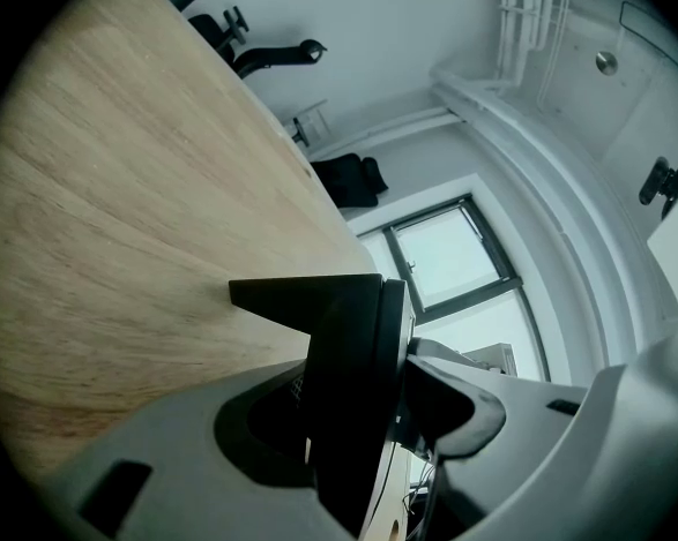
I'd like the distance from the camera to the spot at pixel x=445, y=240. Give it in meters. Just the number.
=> 1.566
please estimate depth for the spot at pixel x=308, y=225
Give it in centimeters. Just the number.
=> 28.9
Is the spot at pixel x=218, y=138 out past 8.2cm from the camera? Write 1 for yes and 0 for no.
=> 1
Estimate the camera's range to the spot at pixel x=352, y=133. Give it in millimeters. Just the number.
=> 1810
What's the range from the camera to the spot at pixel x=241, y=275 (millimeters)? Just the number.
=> 128
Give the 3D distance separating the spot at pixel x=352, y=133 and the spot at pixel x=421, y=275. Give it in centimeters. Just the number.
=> 185.8
